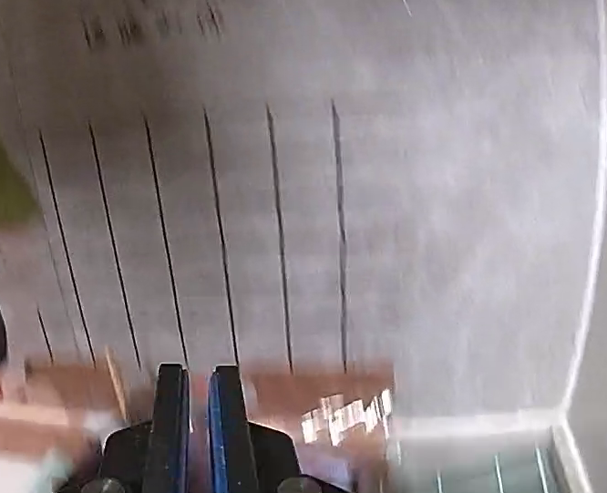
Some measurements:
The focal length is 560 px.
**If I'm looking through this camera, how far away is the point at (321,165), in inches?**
14.1 in

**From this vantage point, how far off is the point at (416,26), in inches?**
12.5 in

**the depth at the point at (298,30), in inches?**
12.7 in

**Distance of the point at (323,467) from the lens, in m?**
0.335 m

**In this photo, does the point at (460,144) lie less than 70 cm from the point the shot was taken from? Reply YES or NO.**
YES

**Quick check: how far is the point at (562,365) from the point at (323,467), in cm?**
21.0 cm

